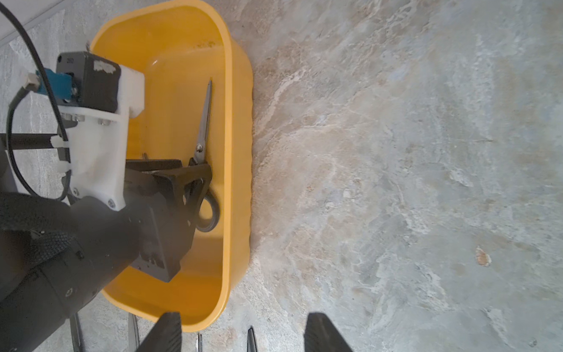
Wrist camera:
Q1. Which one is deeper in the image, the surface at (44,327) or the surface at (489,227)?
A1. the surface at (489,227)

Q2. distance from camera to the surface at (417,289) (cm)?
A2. 23.4 cm

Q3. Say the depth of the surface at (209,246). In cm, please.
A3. 29.3 cm

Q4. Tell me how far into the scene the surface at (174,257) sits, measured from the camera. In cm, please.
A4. 22.6 cm

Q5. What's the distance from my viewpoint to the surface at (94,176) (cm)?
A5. 19.4 cm

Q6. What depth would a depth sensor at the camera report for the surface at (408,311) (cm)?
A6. 23.8 cm

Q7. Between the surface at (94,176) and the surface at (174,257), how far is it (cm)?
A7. 8.5 cm

